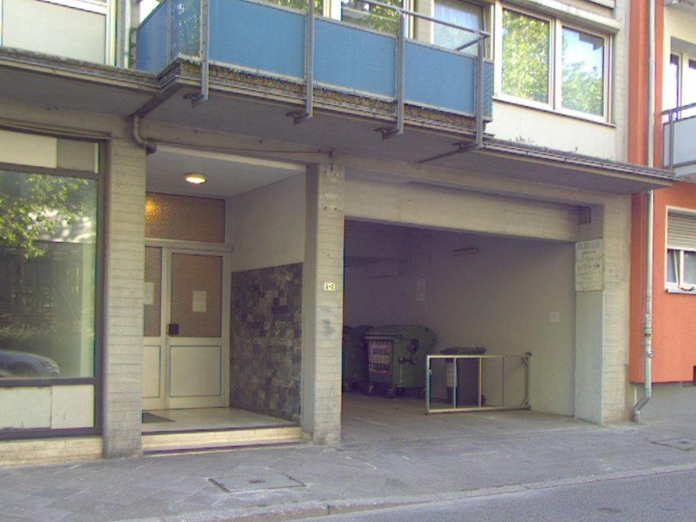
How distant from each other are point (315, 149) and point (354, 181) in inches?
43.6

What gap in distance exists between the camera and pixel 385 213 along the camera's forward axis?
10.8 meters

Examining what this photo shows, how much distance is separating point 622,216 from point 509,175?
253cm

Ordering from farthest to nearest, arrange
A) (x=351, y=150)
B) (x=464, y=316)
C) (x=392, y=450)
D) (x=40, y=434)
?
(x=464, y=316) → (x=351, y=150) → (x=392, y=450) → (x=40, y=434)

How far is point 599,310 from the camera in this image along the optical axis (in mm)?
12303

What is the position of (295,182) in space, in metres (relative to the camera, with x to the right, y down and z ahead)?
(-0.69, -0.95, 9.88)

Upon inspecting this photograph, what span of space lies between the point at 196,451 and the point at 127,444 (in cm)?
75

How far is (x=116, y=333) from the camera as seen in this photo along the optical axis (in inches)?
318

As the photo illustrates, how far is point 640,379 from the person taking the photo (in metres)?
12.2

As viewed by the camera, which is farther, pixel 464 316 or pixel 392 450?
pixel 464 316

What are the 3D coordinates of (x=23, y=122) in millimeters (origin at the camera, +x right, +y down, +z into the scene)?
(-3277, -1332, 7686)

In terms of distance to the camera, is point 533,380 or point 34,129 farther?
point 533,380

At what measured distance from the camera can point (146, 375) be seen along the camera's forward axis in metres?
10.7

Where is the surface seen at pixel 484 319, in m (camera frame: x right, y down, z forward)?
(2.58, 1.09, 14.66)

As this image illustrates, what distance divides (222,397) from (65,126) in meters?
4.83

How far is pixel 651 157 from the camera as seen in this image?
42.2ft

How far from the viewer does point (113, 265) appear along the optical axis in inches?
318

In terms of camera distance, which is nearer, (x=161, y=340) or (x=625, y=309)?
(x=161, y=340)

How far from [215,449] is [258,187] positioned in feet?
12.7

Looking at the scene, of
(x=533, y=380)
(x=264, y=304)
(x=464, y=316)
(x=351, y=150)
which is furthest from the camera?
(x=464, y=316)

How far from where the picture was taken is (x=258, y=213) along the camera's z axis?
35.2 ft

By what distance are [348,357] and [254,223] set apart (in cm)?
636

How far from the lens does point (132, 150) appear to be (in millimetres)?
8258
